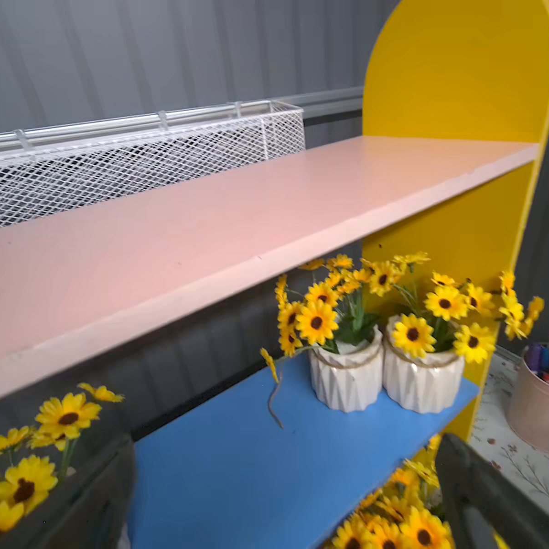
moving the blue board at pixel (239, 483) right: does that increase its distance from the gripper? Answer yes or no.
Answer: No.
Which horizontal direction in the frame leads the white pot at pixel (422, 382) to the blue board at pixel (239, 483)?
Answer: left
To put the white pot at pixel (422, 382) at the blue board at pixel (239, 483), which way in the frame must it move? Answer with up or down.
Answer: down
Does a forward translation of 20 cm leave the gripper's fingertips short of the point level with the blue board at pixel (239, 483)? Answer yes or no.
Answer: No.
